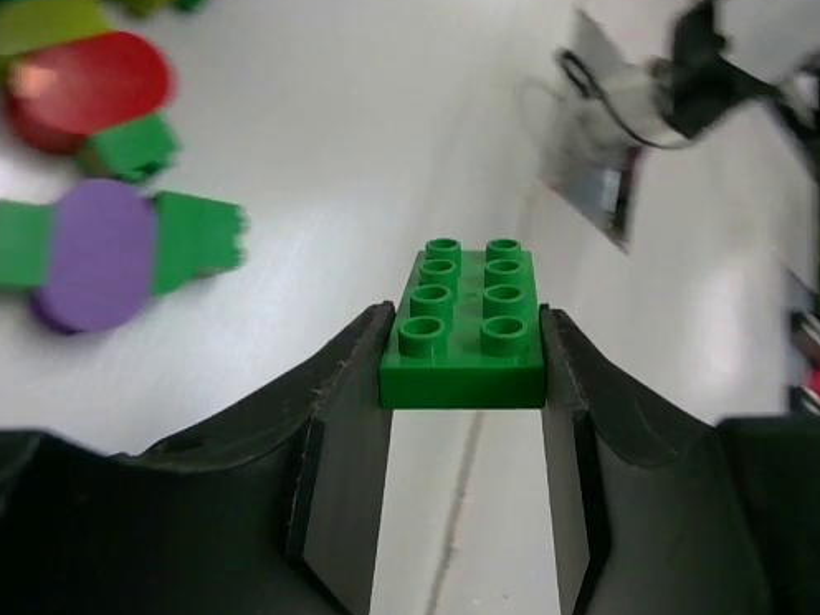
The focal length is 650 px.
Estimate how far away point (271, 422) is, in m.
0.08
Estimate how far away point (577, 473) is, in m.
0.08
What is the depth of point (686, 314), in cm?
67.1
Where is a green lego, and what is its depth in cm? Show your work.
Location: (14, 230)
Edges: (6, 290), (18, 202)
Span in the image = √((18 - 6)² + (290 - 202)²) = 89 px
Actual span ≈ 3.4 cm
Distance = focal length × actual span / span in the image = 650 × 3.4 / 89 = 24.8 cm
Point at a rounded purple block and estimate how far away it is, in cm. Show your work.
Location: (101, 255)
Edges: (82, 330), (119, 183)
Span in the image = √((119 - 82)² + (330 - 183)²) = 152 px
Actual span ≈ 6.2 cm
Distance = focal length × actual span / span in the image = 650 × 6.2 / 152 = 26.5 cm
